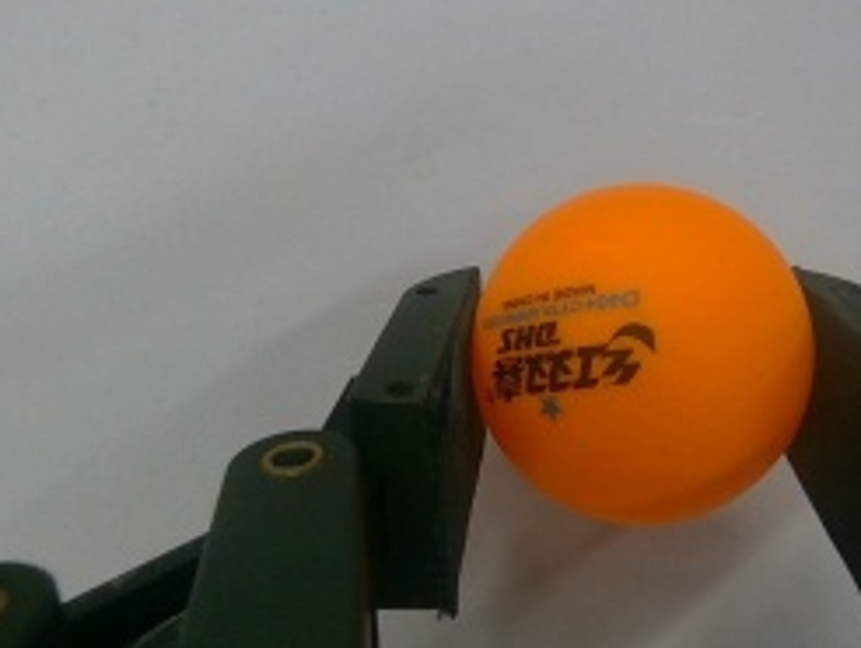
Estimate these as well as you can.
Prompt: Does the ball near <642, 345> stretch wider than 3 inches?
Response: no

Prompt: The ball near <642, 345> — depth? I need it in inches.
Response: 3.1

